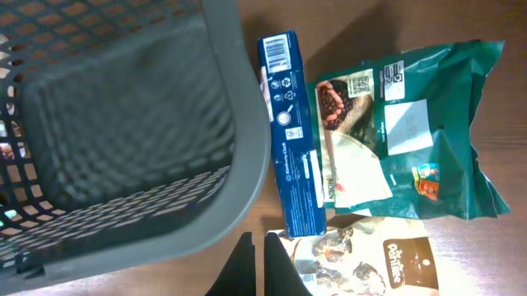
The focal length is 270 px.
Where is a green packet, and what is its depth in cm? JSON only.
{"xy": [394, 106], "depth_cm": 30.9}
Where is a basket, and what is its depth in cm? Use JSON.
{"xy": [136, 136], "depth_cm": 42.2}
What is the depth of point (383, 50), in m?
0.40
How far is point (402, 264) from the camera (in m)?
0.37
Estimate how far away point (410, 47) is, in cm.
39.3
